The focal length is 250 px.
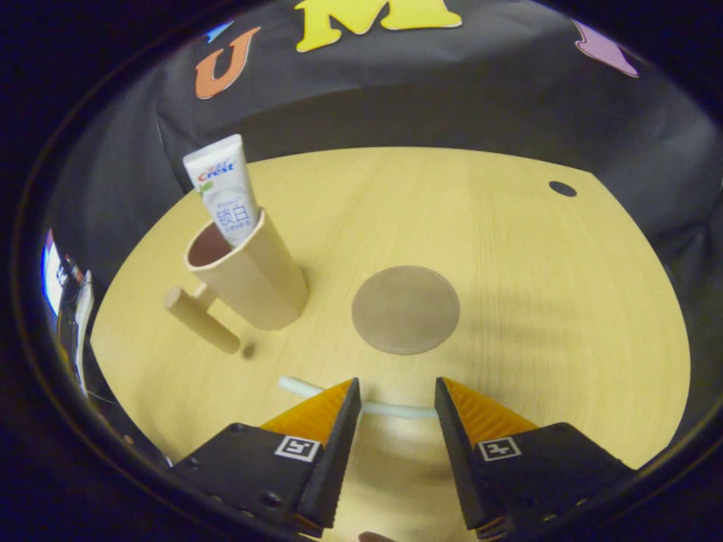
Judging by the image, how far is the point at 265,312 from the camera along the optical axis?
19.6 cm

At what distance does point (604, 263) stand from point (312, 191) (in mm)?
453

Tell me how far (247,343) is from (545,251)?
0.34 meters

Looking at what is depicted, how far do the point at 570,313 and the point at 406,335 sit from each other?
0.16 meters

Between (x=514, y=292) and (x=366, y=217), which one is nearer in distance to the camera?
(x=514, y=292)

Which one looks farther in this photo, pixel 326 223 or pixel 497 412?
pixel 326 223

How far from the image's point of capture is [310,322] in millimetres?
216

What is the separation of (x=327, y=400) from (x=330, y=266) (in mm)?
169

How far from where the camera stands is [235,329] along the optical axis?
0.23 metres

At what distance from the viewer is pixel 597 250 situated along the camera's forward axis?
0.613ft

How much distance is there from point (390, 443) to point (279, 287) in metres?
0.16

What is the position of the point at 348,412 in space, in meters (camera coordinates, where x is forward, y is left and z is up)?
(0.102, 0.010, -0.081)

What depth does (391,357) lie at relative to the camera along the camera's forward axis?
17.7 cm

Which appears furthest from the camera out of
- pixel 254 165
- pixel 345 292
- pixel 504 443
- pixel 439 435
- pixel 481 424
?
pixel 254 165

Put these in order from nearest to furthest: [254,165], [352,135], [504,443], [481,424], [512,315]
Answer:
[504,443] < [481,424] < [512,315] < [352,135] < [254,165]

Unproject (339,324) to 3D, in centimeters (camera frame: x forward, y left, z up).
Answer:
(20.9, 2.1, -5.4)

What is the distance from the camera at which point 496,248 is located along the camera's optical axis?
8.90 inches

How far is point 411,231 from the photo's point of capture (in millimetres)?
269

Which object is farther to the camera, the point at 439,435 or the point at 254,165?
the point at 254,165

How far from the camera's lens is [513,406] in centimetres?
12.3

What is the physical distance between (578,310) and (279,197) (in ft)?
1.56

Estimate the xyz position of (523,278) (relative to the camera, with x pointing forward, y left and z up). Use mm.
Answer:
(194, -154, -8)

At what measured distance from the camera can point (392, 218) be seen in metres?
0.29
